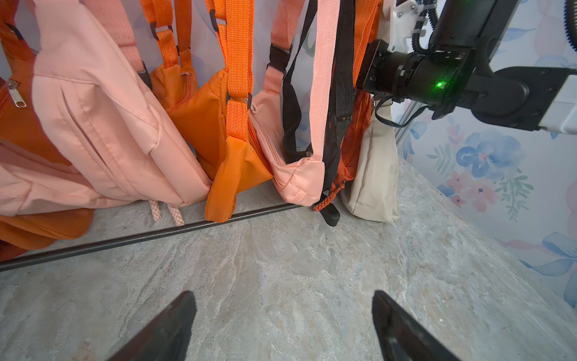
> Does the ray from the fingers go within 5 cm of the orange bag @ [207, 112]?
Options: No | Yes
No
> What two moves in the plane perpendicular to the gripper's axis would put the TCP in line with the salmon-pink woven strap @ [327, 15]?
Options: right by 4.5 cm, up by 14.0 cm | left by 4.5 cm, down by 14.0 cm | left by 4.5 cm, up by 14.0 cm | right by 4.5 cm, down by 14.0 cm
right by 4.5 cm, up by 14.0 cm
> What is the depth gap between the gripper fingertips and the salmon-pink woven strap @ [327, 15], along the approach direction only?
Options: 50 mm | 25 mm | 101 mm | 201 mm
201 mm
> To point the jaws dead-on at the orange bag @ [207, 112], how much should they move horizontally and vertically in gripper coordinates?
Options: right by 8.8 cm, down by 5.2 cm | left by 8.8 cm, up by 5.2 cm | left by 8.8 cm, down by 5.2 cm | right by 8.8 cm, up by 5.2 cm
left by 8.8 cm, up by 5.2 cm
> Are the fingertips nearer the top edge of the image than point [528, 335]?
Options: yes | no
yes
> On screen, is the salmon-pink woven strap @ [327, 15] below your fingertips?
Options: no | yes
no
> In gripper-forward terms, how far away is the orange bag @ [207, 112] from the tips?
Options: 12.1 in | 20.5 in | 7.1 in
7.1 in
